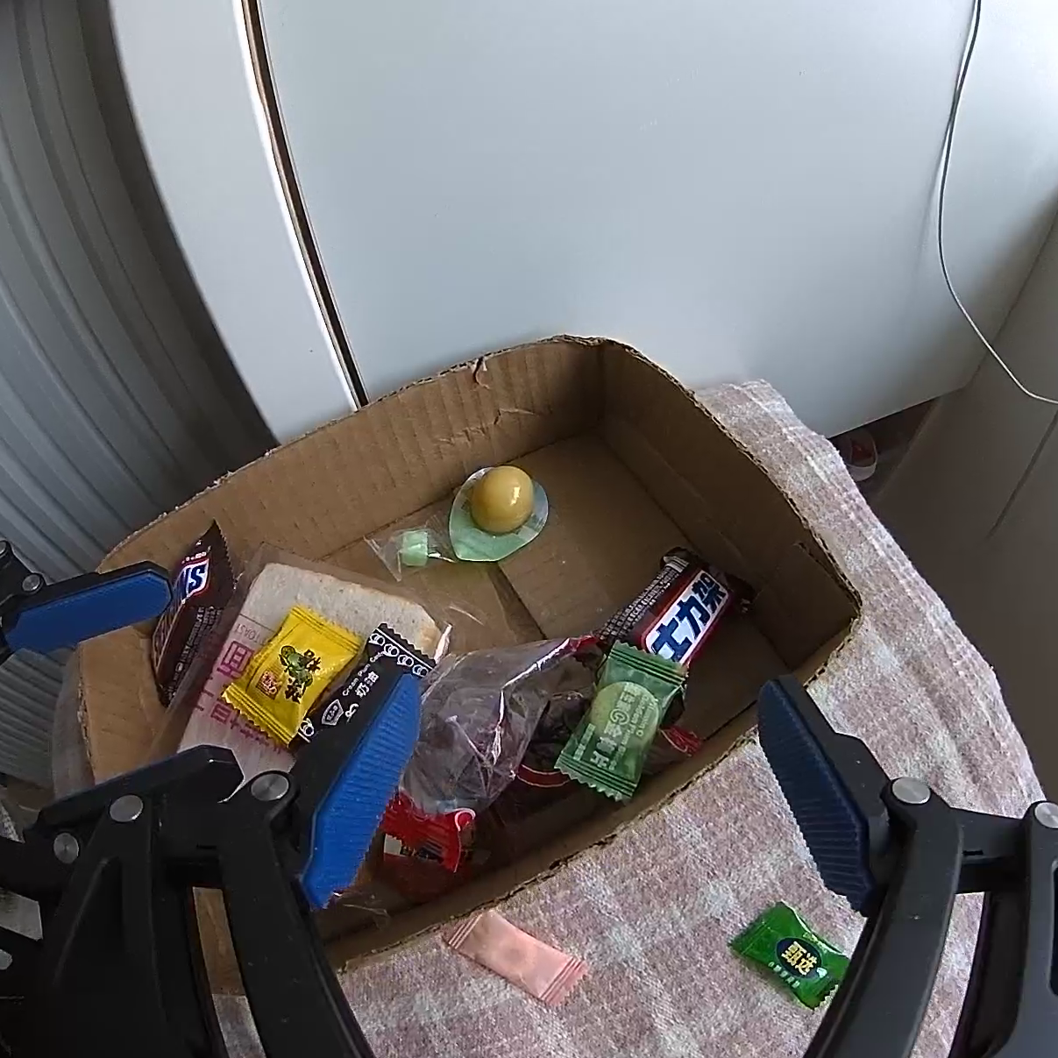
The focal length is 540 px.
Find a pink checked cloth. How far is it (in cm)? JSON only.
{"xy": [662, 987], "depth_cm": 14.1}
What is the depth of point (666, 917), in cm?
15.7
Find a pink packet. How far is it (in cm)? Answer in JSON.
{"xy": [486, 935], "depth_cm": 14.7}
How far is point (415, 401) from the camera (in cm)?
20.7
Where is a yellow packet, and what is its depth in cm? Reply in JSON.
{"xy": [287, 674], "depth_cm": 14.7}
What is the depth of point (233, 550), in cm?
19.4
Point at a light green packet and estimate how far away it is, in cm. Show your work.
Pixel: (604, 753)
Opposite edges: (591, 706), (654, 735)
Span in pixels = √((654 - 591)² + (735 - 706)²) = 69 px
Physical span ≈ 2.1 cm
Distance from the camera = focal length × physical span / span in pixels = 540 × 2.1 / 69 = 16.4 cm
